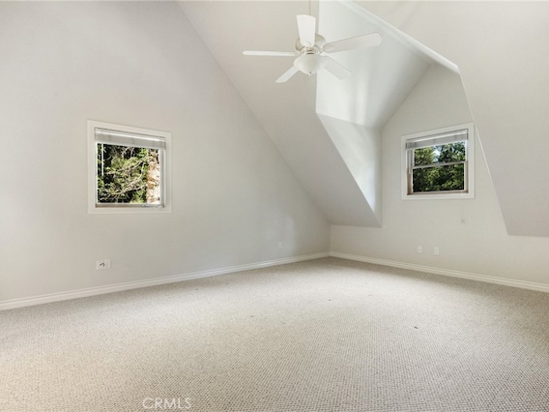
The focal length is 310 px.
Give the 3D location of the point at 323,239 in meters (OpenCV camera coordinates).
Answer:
(0.95, 0.65, 6.04)

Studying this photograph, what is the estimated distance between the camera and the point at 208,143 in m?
4.38

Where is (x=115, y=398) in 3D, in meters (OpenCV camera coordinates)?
(-0.85, 1.03, 1.65)

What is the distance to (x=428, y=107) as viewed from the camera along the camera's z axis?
179 inches

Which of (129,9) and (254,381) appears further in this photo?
(129,9)

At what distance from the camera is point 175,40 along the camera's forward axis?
160 inches

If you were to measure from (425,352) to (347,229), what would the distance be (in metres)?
3.77

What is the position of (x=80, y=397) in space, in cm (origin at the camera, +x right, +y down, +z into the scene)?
(-104, 103, 165)

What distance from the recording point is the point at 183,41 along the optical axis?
4.11m

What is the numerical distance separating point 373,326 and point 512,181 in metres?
2.24

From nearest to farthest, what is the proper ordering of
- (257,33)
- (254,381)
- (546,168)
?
(254,381), (546,168), (257,33)

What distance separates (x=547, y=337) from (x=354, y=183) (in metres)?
2.87

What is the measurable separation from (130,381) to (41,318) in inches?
62.9

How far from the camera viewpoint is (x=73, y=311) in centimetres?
296

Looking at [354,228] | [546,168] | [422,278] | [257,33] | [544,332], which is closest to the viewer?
[544,332]

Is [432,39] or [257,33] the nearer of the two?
[432,39]

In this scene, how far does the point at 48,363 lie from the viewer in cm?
200

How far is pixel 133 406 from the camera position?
62.4 inches

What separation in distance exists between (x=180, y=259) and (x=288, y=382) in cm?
271

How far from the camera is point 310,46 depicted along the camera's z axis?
233 cm

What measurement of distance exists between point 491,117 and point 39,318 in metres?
4.56

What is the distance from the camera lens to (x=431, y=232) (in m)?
4.63

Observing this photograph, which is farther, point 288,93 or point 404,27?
point 288,93
